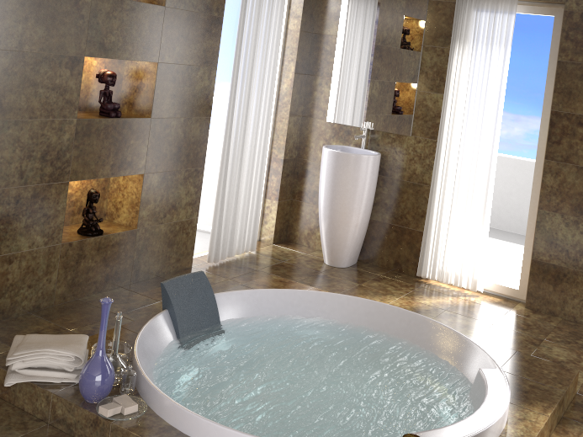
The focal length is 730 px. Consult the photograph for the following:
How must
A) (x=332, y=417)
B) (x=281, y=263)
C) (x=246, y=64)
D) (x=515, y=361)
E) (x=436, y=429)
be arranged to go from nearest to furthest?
(x=436, y=429)
(x=332, y=417)
(x=515, y=361)
(x=246, y=64)
(x=281, y=263)

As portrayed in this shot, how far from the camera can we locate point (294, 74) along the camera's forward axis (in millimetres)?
5916

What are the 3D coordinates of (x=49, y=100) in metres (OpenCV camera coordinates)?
(-1.31, -0.64, 4.00)

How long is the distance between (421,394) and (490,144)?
2.29 meters

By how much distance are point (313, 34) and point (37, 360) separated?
3676 mm

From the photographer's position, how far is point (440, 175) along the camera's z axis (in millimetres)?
5536

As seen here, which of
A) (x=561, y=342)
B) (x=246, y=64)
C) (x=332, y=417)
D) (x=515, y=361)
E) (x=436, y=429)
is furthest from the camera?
(x=246, y=64)

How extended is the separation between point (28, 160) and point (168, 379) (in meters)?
1.42

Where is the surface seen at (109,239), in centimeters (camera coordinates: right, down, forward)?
(-110, 11, 466)

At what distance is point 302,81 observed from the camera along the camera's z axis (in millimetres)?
6038

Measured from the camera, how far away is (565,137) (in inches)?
196

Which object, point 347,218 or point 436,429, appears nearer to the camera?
point 436,429

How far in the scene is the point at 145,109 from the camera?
469 centimetres

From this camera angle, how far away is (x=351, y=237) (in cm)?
568

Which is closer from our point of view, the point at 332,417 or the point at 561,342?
the point at 332,417

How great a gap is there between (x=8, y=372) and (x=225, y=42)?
3.56 metres

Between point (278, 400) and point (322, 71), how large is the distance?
3262 millimetres

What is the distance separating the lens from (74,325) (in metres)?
4.20

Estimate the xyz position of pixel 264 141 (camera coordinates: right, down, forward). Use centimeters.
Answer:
(-21, -60, 569)

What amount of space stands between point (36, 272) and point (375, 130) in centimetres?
274

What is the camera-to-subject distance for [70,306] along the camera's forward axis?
4.45m

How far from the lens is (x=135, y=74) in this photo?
15.4 ft

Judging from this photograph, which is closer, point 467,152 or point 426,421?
point 426,421
